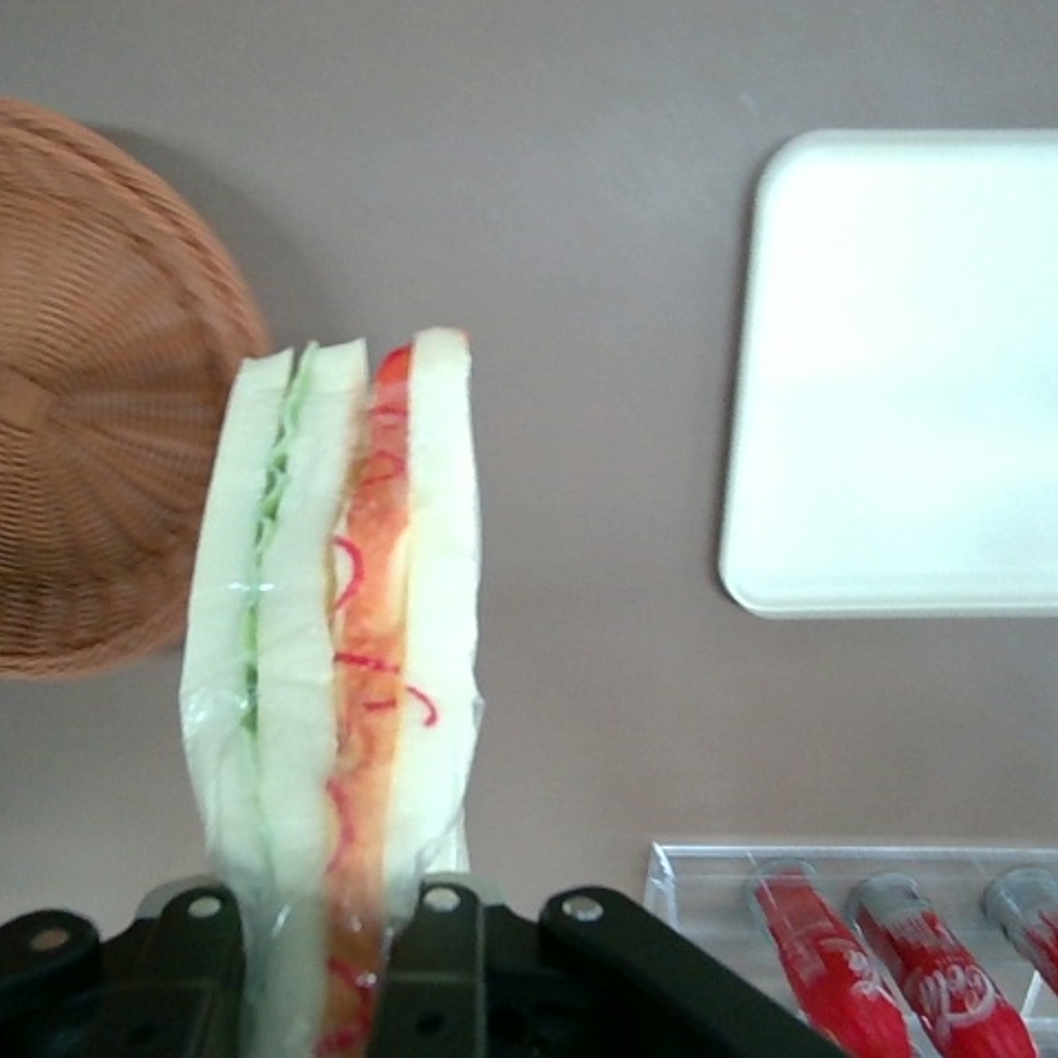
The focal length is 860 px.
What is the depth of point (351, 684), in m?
0.131
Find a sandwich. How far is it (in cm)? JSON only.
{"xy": [336, 686], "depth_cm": 13.1}
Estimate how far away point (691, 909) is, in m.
0.602
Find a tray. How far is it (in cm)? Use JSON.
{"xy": [953, 375], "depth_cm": 48.2}
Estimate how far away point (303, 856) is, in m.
0.120
